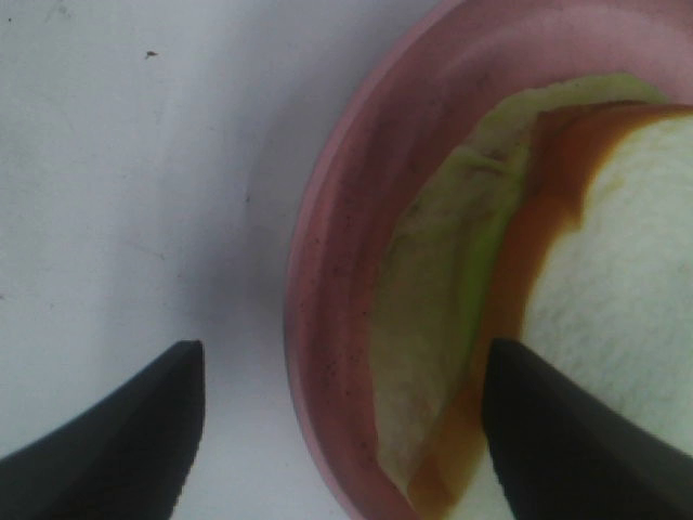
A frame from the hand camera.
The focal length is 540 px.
I need to know if point (x=557, y=363) is closer than 3 inches to the camera. No
Where along the depth axis is point (x=87, y=505), counting from the camera? 2.6 inches
I'm wondering how far point (x=474, y=80) is from point (x=139, y=167). 4.1 inches
Depth estimate for point (x=139, y=167), please. 6.2 inches
distance camera point (x=10, y=413) 6.3 inches
Estimate the distance from the camera to point (x=578, y=304). 5.7 inches
how far away is point (x=183, y=190) from the camera in this shot 6.4 inches
What's the camera depth reading for point (x=474, y=80)? 6.6 inches
